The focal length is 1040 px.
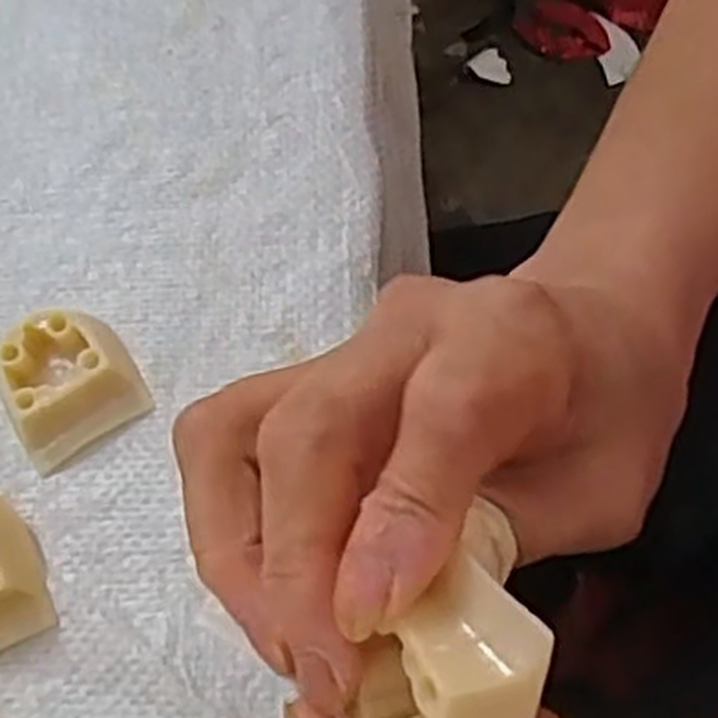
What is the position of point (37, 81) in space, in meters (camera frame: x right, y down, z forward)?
(-0.117, -0.101, 0.375)

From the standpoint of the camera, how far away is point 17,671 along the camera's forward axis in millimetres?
284

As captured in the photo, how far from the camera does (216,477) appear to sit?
198 millimetres

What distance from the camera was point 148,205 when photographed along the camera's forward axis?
0.348 meters

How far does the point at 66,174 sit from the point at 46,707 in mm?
174

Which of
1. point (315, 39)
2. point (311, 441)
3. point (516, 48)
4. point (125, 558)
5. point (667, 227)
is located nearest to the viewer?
point (311, 441)

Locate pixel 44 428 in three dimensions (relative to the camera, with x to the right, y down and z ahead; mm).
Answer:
(-91, 20, 306)

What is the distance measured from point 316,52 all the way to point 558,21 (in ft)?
3.365

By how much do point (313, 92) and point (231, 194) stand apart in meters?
0.050

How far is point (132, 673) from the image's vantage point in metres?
0.280

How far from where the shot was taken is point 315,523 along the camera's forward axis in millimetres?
180

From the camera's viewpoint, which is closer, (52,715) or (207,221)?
(52,715)

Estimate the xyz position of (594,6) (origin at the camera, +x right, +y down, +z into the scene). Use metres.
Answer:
(0.305, -0.456, 1.302)

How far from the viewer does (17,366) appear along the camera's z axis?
0.309m

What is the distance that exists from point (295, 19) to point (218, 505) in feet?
0.776

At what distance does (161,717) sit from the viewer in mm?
275

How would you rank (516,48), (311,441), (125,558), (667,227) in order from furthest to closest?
(516,48) → (125,558) → (667,227) → (311,441)

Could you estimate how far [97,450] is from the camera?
30.9 centimetres

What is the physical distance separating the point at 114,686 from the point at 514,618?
0.149m

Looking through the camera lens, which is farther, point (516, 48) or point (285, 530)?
point (516, 48)

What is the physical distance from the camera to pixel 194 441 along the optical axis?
0.653 feet

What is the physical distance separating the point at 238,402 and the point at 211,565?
0.031m

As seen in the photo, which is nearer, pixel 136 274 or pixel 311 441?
pixel 311 441
